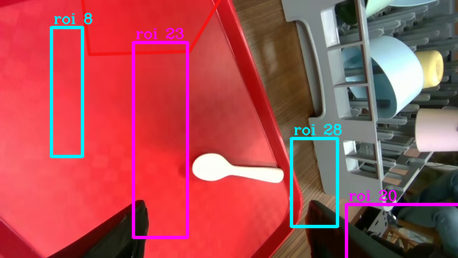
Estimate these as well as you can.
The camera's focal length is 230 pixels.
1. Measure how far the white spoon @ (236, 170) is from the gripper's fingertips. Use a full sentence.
The gap from the gripper tips to the white spoon @ (236, 170) is around 20.8 cm.
